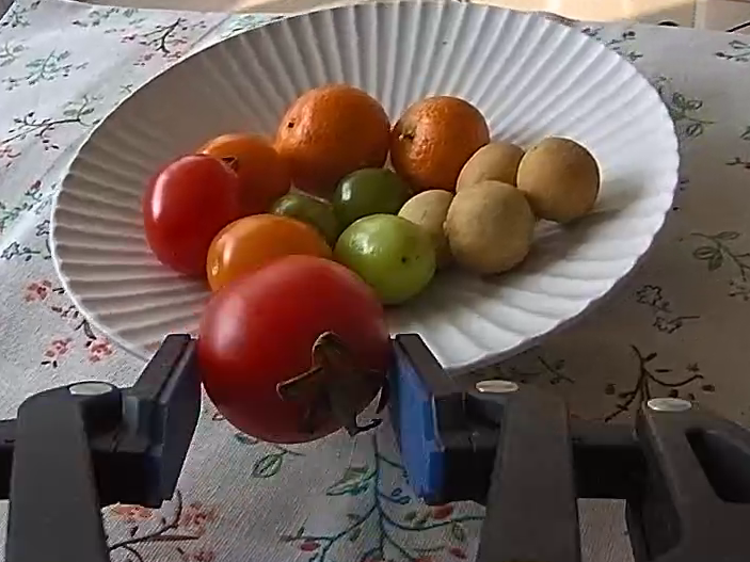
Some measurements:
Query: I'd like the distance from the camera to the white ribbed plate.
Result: 11.7 inches from the camera.
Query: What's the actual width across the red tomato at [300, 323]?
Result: That'd be about 1.3 inches.
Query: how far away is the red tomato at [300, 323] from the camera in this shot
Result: Estimated at 5.1 inches.
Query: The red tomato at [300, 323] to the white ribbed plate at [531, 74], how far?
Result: My estimate is 7.9 inches.
